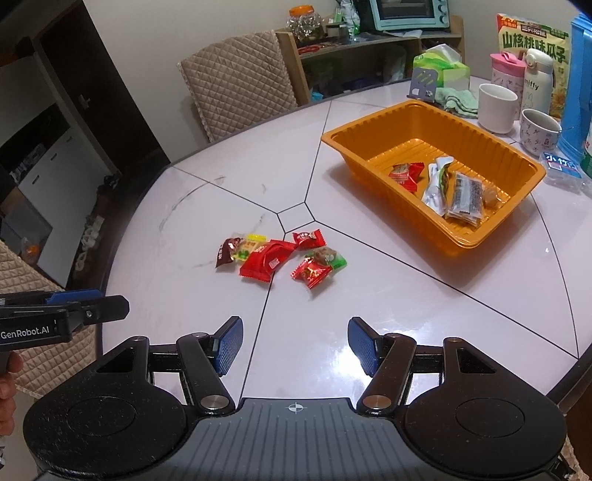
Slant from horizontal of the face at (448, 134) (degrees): 75
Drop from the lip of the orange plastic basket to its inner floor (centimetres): 6.4
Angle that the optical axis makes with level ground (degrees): 48
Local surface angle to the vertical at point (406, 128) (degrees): 16
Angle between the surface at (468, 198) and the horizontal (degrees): 4
